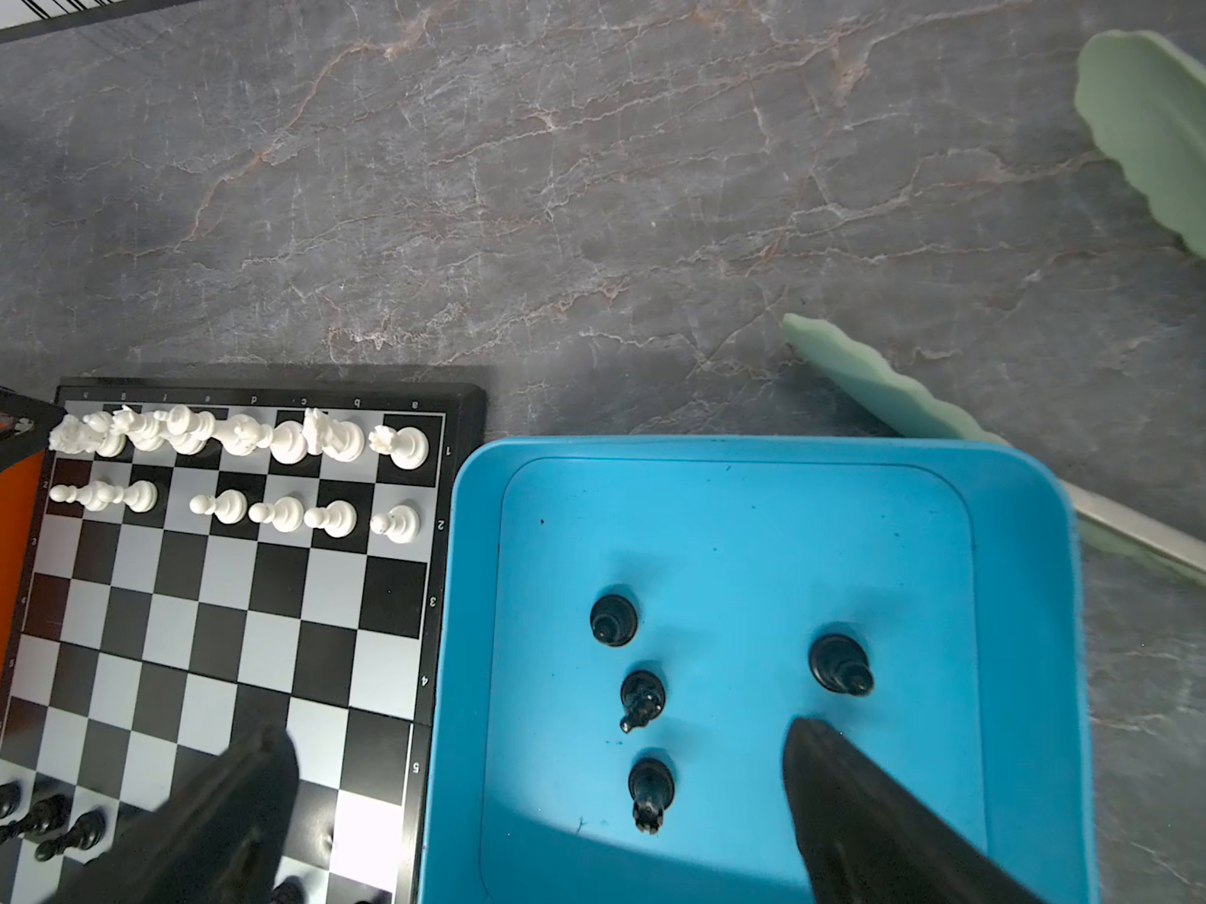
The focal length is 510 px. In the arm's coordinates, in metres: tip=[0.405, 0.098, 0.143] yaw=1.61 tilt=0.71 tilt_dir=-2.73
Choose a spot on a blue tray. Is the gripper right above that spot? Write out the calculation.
Blue tray: pixel (1024, 634)
Spot straight below the gripper: (618, 644)
Gap right in the image ~ 0.124 m
Gap up in the image ~ 0.011 m
Image right, in the arm's axes = (cos(yaw), sin(yaw)) = (cos(1.61), sin(1.61)) = (-0.039, 0.999)
Image up, in the arm's axes = (-sin(yaw), cos(yaw)) = (-0.999, -0.039)
Move = gap right * image right + gap up * image up = 0.124 * (-0.039, 0.999) + 0.011 * (-0.999, -0.039) = (-0.016, 0.123) m
New position = tip + move = (0.405, 0.098) + (-0.016, 0.123) = (0.389, 0.221) m
Distance to move = sqrt((-0.016)**2 + 0.123**2) = 0.124 m
Lined up (within 0.02 m)? 0.124 >= 0.02, so no
